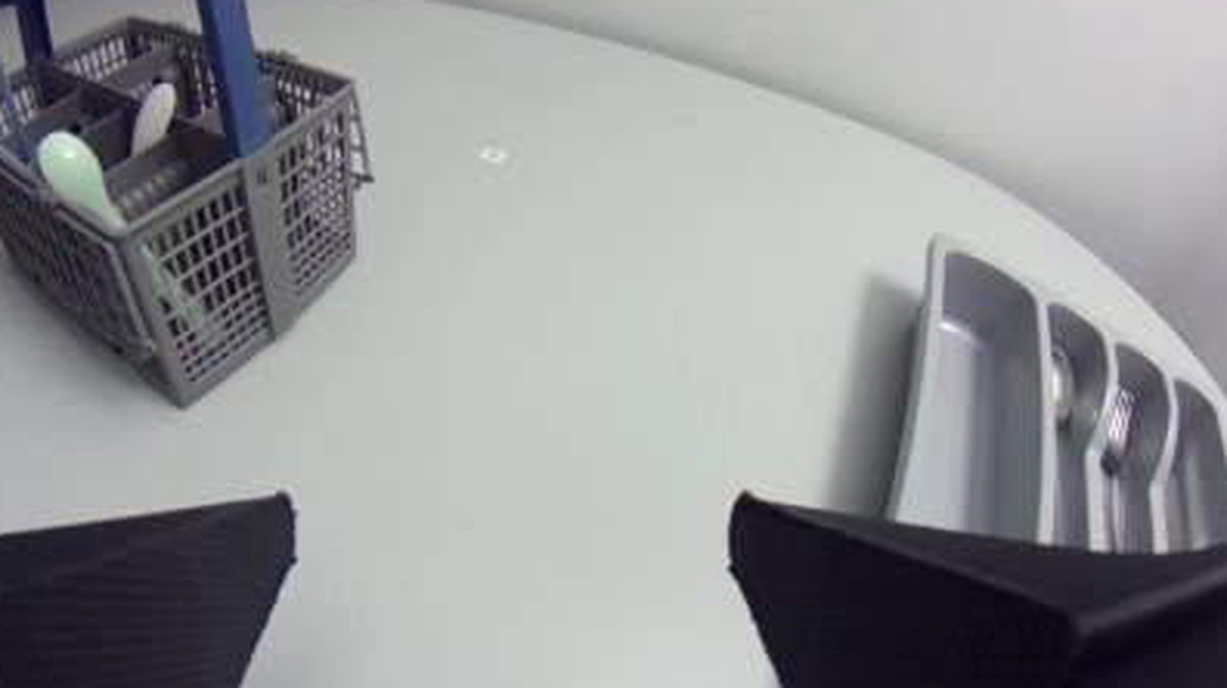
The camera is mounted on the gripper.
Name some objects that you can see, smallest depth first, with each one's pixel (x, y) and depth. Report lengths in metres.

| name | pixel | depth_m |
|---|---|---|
| light green spoon | [69, 165] | 0.257 |
| metal fork | [1120, 419] | 0.356 |

